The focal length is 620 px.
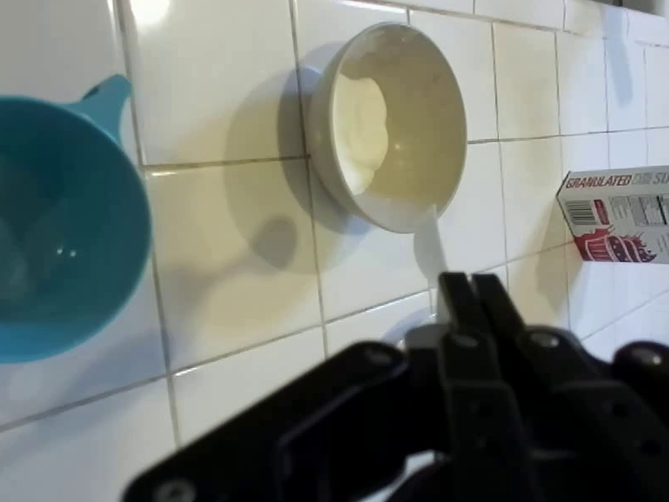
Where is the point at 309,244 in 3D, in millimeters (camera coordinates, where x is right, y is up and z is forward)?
(-16, 4, 400)

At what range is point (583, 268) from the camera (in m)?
0.660

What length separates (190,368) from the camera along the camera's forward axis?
1.142 ft

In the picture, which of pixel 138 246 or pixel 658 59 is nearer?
pixel 138 246

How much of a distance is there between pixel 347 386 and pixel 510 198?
48.0cm

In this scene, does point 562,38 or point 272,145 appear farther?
point 562,38

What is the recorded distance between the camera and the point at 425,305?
481 millimetres

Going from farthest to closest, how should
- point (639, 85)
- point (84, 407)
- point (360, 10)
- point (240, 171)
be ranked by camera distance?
point (639, 85)
point (360, 10)
point (240, 171)
point (84, 407)

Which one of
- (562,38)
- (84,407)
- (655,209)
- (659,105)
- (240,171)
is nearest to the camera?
(84,407)

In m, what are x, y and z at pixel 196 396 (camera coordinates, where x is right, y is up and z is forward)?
(-0.077, -0.082, 0.352)

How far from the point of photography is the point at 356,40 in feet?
1.117

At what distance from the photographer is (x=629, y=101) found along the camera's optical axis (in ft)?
2.360

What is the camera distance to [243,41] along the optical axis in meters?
0.360

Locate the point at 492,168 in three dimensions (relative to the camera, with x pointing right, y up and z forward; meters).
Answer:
(0.139, 0.073, 0.534)

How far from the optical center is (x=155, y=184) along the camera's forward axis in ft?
1.077

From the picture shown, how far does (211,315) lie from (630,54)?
620mm

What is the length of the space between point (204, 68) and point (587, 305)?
503 millimetres

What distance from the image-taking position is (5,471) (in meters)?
0.289

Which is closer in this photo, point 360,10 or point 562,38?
point 360,10

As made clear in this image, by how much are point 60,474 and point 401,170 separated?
265mm

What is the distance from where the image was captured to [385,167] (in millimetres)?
418

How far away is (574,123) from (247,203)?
415 millimetres

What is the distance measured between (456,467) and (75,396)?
0.269 m
